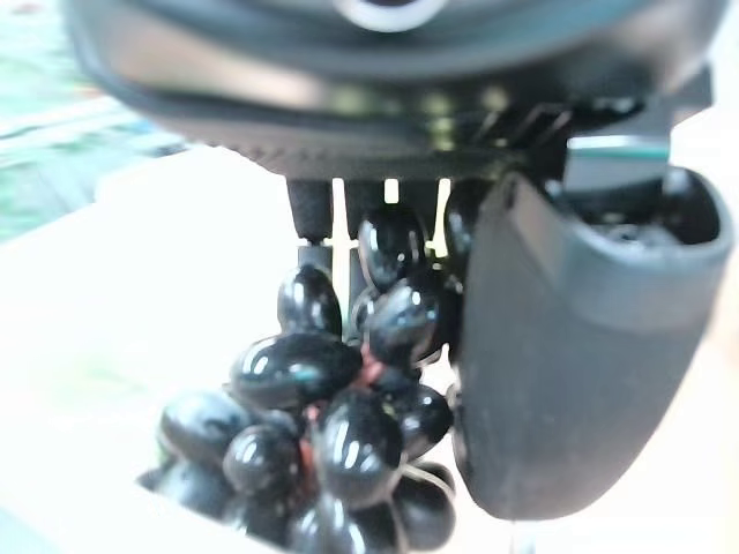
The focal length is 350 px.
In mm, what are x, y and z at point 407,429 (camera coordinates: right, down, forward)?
(6, 35, 85)

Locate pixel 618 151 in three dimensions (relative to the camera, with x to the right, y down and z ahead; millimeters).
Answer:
(36, -21, 53)

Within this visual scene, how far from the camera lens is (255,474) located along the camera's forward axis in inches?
3.07

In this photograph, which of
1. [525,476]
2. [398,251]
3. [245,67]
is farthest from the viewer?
[398,251]

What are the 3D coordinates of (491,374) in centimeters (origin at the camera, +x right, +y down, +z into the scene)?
(2.1, 1.7, 6.9)

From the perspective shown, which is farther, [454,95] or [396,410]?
[396,410]

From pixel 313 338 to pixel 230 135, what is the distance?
52mm

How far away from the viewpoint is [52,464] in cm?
10.0

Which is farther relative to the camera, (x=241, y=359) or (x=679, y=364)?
(x=241, y=359)

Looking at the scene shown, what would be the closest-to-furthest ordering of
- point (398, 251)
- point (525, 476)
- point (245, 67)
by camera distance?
point (245, 67) → point (525, 476) → point (398, 251)

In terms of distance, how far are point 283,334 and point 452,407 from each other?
48mm

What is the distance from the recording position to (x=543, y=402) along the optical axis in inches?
2.42

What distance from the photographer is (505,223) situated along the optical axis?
2.39 inches

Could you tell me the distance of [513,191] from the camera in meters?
0.059

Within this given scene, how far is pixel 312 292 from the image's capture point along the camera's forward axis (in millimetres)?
107

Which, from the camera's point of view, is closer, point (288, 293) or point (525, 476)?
point (525, 476)

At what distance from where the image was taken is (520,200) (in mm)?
57

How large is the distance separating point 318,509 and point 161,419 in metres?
0.047

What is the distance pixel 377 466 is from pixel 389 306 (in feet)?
0.120

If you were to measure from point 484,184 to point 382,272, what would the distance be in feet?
0.124

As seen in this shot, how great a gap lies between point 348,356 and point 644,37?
0.083 metres

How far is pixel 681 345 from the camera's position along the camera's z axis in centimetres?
5.4

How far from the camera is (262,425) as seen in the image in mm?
87
